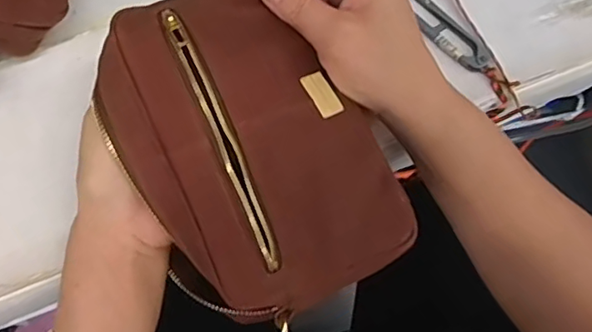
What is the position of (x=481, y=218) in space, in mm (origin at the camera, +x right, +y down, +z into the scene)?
(107, 31, 346)

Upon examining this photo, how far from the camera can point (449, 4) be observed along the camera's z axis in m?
0.41

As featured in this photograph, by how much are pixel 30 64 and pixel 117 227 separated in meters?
0.16

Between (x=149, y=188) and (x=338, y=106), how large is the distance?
114 mm

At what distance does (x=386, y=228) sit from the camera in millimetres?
308

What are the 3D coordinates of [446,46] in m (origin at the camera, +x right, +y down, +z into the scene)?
(0.102, -0.084, 0.401)

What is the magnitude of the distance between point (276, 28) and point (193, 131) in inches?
3.31

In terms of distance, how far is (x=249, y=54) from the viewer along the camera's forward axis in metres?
0.31

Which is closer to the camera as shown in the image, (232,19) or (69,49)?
(232,19)

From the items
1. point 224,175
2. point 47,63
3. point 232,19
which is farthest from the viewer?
point 47,63

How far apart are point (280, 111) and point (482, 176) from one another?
0.12 m

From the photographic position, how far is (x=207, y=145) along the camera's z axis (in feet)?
0.93

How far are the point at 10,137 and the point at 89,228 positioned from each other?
0.377ft

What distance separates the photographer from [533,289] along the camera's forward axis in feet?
1.17

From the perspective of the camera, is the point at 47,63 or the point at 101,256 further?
the point at 47,63

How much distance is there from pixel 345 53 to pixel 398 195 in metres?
0.08

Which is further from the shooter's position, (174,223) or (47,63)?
(47,63)

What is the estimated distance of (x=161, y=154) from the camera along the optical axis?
283mm

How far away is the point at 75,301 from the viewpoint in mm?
293

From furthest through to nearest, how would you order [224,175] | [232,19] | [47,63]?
[47,63] → [232,19] → [224,175]

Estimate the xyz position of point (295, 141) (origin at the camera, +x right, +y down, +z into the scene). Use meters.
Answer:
(-0.001, -0.013, 0.301)

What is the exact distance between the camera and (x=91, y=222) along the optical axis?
0.29 meters

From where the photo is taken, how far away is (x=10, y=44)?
342mm
